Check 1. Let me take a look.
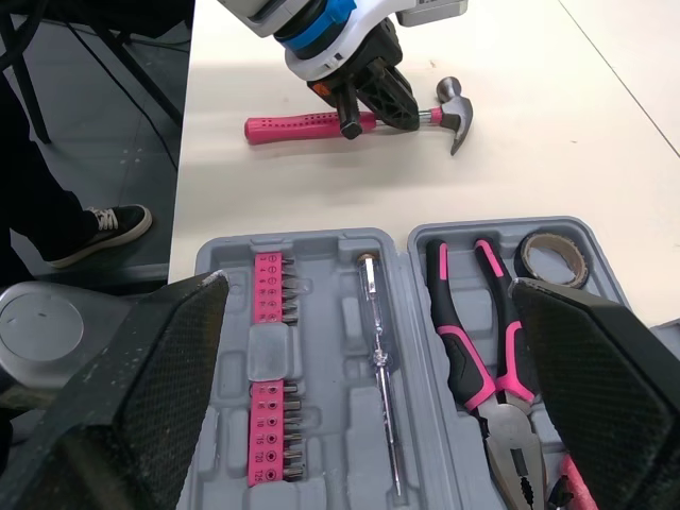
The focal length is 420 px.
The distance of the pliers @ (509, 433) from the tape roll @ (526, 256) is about 4.2 inches.
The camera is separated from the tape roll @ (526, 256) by 9.9 inches.
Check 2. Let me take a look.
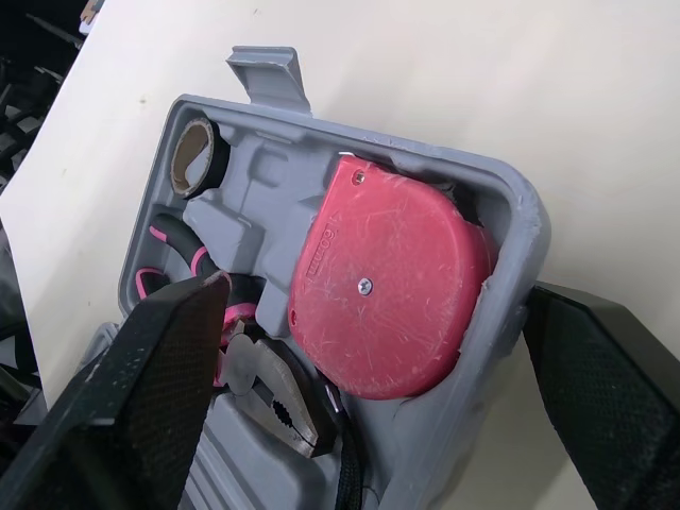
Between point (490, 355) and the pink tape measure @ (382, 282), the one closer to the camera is point (490, 355).
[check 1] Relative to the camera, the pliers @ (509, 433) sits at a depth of 7.9 inches.
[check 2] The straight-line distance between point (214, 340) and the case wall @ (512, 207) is 2.7 inches.
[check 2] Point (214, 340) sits 3.7 inches from the camera.
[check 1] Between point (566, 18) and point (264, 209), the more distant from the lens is point (566, 18).
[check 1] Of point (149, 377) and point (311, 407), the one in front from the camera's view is point (149, 377).
